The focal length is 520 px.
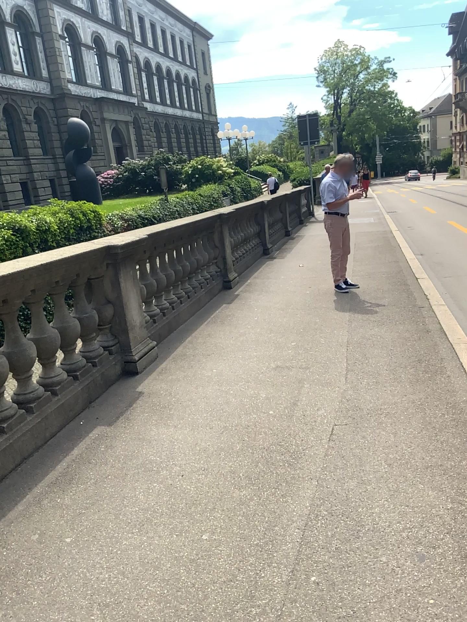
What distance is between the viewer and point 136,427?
3207mm

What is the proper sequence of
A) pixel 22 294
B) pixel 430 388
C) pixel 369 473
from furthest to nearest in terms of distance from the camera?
pixel 430 388
pixel 22 294
pixel 369 473

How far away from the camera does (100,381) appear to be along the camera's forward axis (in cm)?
378

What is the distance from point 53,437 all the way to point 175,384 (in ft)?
3.33

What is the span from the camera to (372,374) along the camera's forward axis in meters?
3.81

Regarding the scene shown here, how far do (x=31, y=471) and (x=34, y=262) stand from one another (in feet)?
3.81

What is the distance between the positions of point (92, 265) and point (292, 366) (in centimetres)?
170

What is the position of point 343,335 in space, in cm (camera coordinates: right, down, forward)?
(102, 29, 475)

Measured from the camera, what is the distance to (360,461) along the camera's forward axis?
268 centimetres

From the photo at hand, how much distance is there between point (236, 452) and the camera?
286 centimetres

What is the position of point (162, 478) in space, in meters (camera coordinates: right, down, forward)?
(-0.35, 0.89, 2.64)

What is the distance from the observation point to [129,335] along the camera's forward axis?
4.12 meters

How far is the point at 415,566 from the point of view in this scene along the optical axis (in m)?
1.95

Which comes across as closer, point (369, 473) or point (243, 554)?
point (243, 554)

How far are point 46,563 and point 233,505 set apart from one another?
824 mm

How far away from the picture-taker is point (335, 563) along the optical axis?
2000 millimetres

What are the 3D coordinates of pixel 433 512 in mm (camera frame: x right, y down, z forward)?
(862, 897, 2225)

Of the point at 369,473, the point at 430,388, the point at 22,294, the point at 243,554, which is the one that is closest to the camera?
the point at 243,554

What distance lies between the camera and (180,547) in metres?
2.14

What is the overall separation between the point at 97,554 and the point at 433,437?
5.98ft

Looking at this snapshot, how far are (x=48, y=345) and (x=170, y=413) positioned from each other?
88 centimetres

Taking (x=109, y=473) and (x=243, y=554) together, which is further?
(x=109, y=473)
